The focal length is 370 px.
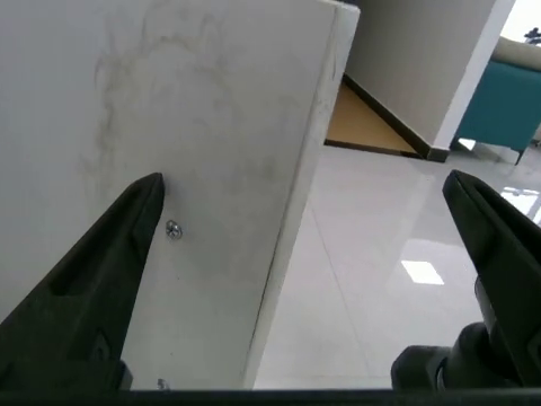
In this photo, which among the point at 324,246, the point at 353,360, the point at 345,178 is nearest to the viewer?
the point at 353,360

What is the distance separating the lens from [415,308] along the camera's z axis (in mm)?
1054

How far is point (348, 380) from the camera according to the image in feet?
2.625

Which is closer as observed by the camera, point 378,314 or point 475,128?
point 378,314

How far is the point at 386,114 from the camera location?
90.97 inches

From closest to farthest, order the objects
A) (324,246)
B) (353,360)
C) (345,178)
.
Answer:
(353,360), (324,246), (345,178)

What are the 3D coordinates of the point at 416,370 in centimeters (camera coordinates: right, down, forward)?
(14.6, 16.8, 36.1)

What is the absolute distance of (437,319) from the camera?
1.035 meters

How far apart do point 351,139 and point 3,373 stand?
2007mm

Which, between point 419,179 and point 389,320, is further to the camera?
point 419,179

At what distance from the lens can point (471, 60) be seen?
167.2 cm

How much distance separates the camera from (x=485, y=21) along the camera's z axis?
159.6 centimetres

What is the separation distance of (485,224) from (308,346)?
0.827 m

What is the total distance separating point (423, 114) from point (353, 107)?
1.886 ft

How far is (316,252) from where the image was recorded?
3.842 feet

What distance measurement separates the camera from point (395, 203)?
157.4 cm

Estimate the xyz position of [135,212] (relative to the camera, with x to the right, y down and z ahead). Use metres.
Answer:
(-0.038, 0.003, 0.105)

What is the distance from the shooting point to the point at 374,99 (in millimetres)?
2473

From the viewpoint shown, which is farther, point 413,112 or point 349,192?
point 413,112

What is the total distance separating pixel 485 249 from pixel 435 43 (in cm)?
216.1

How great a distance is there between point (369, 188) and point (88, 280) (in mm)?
1620

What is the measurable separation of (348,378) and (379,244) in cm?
57.3

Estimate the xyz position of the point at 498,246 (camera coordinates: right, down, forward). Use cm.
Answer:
(6.2, 1.2, 9.7)
